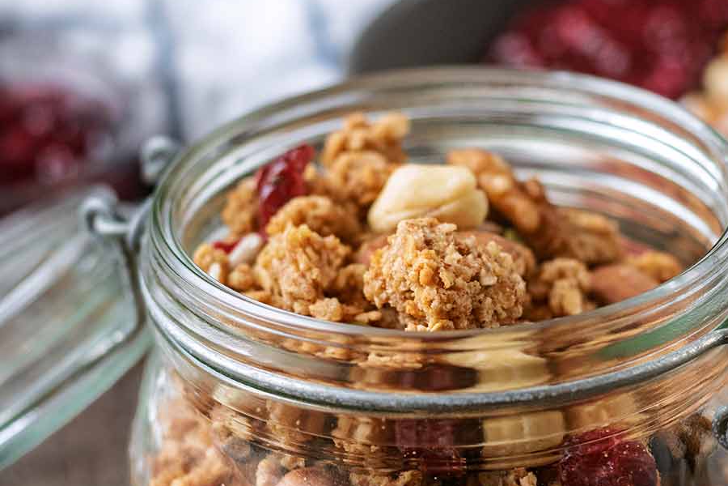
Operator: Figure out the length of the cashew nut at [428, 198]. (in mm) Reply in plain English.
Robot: Best guess, 16 millimetres.
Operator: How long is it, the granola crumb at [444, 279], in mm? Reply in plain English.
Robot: 23 millimetres.
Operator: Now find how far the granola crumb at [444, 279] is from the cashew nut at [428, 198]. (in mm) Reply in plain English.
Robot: It comes to 25 millimetres.
